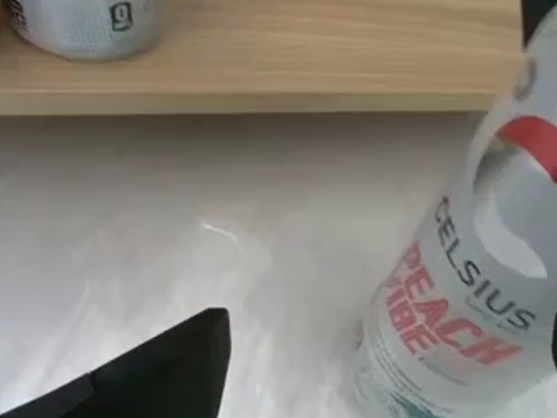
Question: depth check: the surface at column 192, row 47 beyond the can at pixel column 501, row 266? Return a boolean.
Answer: True

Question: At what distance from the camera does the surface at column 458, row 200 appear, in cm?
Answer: 12.5

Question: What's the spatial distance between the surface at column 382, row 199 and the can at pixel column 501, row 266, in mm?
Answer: 144

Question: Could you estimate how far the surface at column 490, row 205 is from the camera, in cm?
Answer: 11.3

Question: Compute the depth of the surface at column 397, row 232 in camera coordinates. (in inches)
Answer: 9.8

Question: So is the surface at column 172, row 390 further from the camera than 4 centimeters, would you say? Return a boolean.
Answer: True

